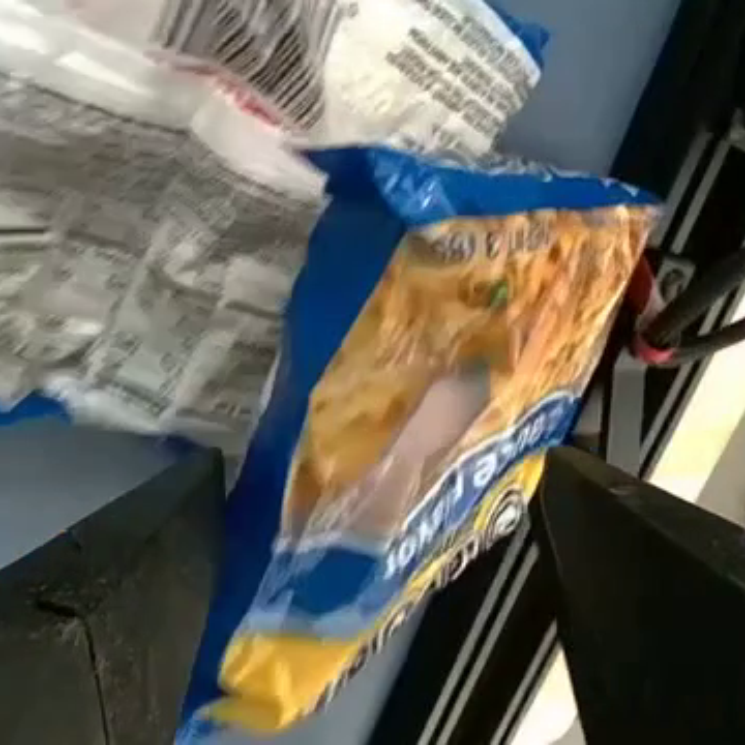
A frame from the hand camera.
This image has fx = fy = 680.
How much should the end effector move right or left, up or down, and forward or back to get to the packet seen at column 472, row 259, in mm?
right: 10, up: 36, forward: 4

